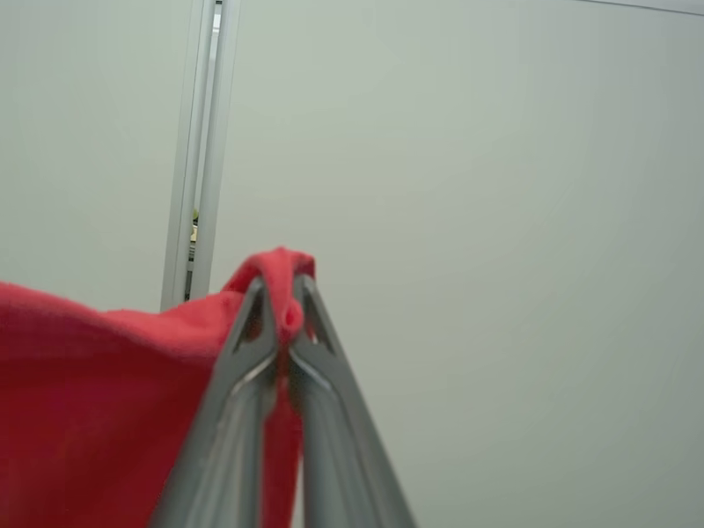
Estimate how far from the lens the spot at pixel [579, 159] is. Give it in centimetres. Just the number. 76.8
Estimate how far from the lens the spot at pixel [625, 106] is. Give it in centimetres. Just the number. 77.2
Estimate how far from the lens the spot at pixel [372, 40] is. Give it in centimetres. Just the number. 73.8
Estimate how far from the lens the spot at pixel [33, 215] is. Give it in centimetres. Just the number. 67.1
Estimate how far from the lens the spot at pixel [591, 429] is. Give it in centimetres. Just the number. 77.0
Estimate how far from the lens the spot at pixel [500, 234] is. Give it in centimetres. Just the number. 75.7
